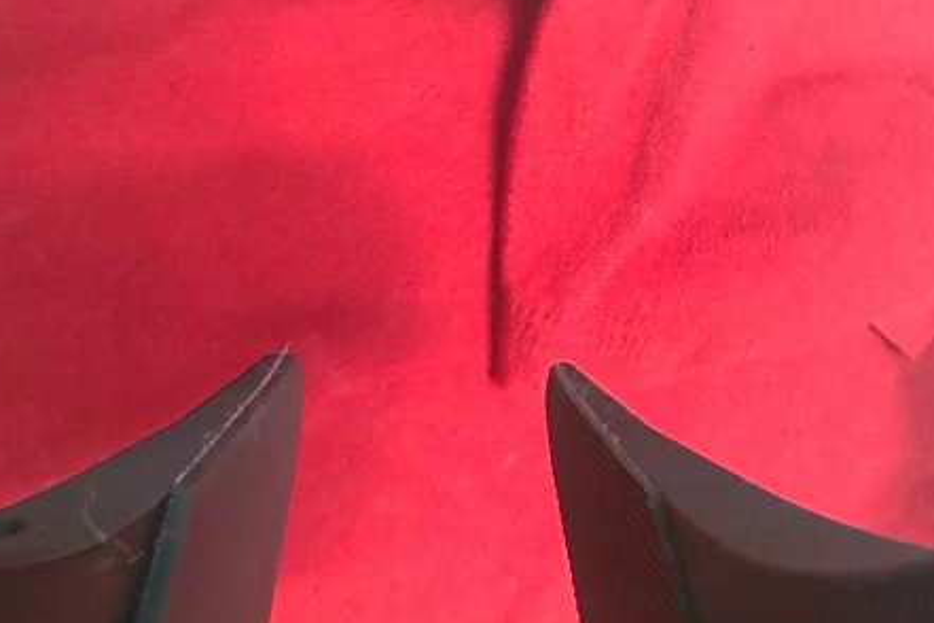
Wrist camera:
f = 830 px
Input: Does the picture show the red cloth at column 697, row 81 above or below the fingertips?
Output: The red cloth at column 697, row 81 appears above the fingertips in the picture.
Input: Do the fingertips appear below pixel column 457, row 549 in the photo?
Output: No.
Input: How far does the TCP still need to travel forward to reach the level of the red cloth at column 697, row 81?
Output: Still 7.0 centimetres.
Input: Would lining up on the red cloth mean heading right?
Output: yes
